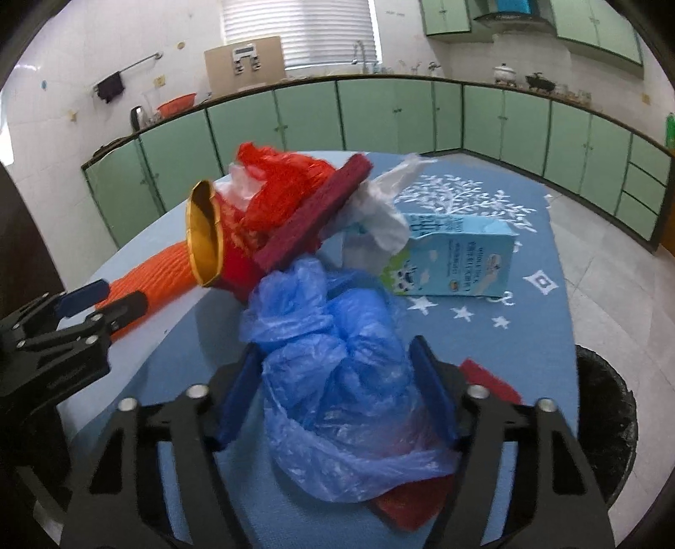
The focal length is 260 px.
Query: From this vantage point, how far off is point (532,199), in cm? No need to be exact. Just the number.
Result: 27
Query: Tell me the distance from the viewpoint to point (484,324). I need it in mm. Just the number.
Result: 147
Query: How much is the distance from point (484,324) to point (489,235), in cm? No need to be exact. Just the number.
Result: 6
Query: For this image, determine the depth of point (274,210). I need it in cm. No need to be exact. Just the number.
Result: 14
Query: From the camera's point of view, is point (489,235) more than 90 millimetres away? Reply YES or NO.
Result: YES
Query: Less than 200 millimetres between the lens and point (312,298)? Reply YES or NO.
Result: YES
